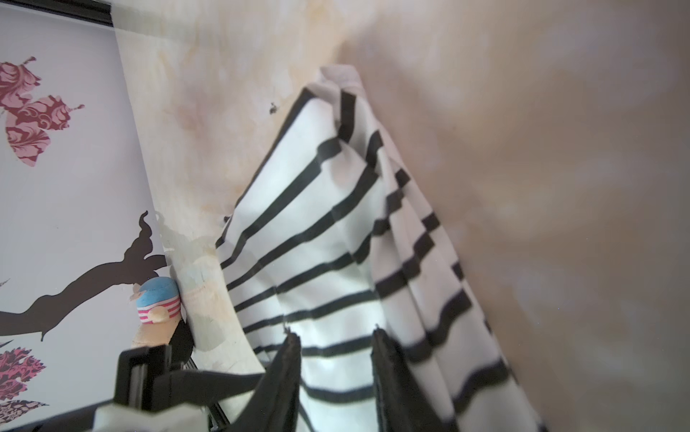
Between the surface at x=78, y=181 and the surface at x=409, y=72, the more distant from the lens is the surface at x=78, y=181.
In camera coordinates, the surface at x=614, y=333 has a depth of 0.062 m.
The image puts the surface at x=60, y=46 at a depth of 0.475 m.
Measured in 3D, the distance from the surface at x=144, y=202 to the surface at x=614, y=333 is 0.740 m.
